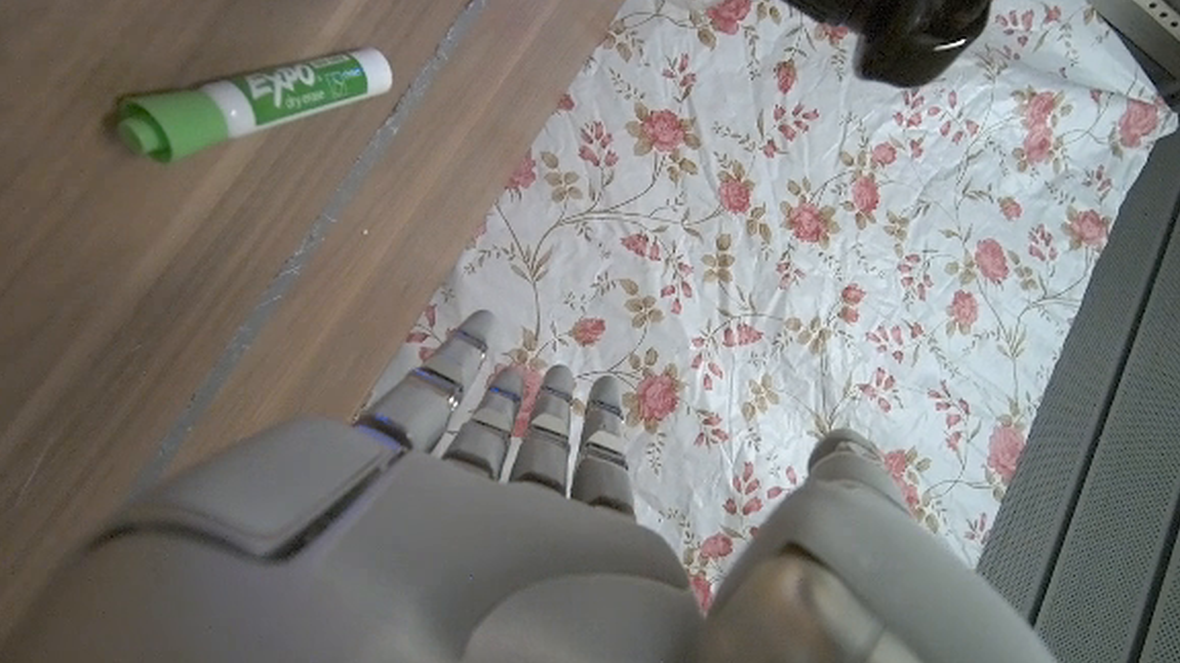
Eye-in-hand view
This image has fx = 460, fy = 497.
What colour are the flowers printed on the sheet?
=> pinkish red
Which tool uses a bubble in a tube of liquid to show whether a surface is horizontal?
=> a spirit level
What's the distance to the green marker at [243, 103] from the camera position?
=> around 169 mm
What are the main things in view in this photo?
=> robot hand, marker, patterned sheet, wooden surface, glossy dark object, grey perforated panels
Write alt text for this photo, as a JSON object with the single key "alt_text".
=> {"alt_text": "A grey robot hand reaches over a crinkled floral sheet, with a dry-erase marker lying on a wooden surface nearby."}
